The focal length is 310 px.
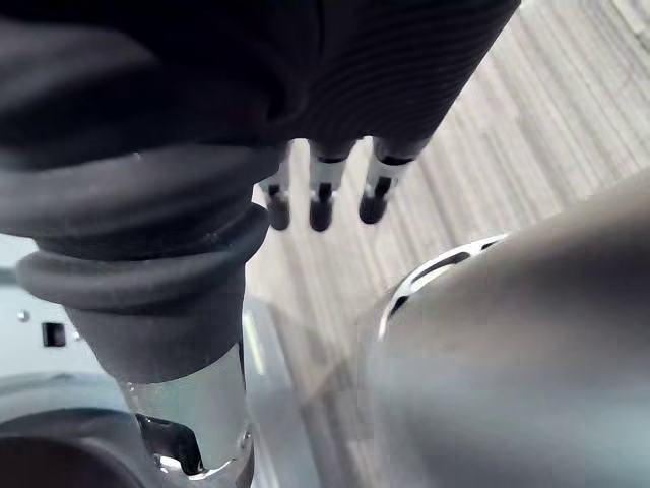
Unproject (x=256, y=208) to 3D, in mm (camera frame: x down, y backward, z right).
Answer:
(-11, -69, -14)

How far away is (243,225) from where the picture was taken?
0.213 ft

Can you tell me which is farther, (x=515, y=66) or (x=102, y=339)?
(x=515, y=66)

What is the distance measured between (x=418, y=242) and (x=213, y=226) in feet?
1.826

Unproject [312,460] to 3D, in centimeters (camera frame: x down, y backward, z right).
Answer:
(29.9, -45.3, -0.6)

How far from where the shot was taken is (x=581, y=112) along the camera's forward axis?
55.3 centimetres

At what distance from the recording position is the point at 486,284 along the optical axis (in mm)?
104

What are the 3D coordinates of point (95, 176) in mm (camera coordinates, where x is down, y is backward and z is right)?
(-12, -44, -32)

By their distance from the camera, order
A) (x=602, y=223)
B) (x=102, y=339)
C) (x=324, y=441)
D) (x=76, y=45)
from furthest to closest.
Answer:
(x=324, y=441) > (x=602, y=223) > (x=102, y=339) > (x=76, y=45)

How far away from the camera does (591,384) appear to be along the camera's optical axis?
94mm

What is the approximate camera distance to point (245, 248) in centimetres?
6.6

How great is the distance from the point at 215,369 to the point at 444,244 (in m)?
0.555

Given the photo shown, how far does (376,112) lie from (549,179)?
620 millimetres

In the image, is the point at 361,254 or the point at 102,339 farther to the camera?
the point at 361,254

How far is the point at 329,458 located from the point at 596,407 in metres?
0.514

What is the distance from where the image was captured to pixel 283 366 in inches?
19.15

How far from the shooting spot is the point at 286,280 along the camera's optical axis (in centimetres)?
62.3

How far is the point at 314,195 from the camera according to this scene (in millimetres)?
176

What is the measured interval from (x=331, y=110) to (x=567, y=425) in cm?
12.0

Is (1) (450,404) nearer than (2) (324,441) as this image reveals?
Yes

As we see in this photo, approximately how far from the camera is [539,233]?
100mm

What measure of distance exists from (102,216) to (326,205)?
147mm

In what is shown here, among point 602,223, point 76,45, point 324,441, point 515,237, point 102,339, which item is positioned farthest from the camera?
point 324,441
